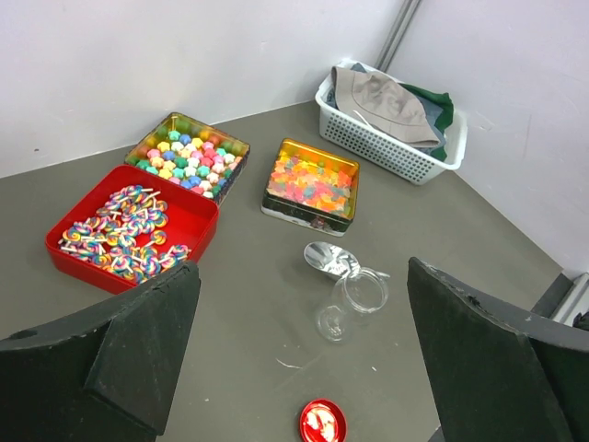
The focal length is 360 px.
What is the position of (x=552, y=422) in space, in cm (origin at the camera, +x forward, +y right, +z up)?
(6.5, 4.6, -3.7)

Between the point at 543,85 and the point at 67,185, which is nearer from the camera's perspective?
the point at 67,185

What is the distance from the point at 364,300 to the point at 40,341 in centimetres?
47.0

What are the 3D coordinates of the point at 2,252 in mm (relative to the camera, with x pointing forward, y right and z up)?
(508, -424, -45)

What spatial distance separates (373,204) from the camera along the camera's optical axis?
77.5cm

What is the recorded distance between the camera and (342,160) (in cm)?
76.8

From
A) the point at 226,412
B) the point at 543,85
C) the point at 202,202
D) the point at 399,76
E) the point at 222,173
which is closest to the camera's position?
the point at 226,412

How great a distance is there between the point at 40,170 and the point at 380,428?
0.681 metres

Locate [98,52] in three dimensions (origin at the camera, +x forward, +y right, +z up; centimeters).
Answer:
(53.9, -30.5, 25.6)

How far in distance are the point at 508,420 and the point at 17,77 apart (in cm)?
65.4

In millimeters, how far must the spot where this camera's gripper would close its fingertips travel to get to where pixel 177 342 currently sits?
55

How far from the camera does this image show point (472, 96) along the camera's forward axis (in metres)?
0.876

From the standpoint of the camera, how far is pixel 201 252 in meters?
0.580

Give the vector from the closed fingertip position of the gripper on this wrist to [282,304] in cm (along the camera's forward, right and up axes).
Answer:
(42.9, -2.9, -11.4)

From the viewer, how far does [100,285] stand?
1.671 ft

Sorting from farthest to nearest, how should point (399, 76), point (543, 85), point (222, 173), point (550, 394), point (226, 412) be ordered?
point (399, 76) → point (543, 85) → point (222, 173) → point (226, 412) → point (550, 394)

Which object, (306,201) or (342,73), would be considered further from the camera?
(342,73)

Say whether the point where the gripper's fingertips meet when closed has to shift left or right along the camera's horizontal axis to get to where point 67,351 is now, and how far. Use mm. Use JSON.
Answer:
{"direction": "left", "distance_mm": 45}

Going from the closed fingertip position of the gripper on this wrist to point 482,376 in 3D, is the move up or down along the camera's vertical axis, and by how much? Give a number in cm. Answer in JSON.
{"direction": "down", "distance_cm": 1.8}

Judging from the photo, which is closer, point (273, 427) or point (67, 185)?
point (273, 427)

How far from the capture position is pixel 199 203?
23.83 inches

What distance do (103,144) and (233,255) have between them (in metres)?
0.324

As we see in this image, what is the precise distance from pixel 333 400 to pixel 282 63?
0.675m

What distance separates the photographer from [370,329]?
1.947 feet

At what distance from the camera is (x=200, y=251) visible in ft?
1.880

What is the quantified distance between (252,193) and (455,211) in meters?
0.475

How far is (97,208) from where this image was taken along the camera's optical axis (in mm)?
571
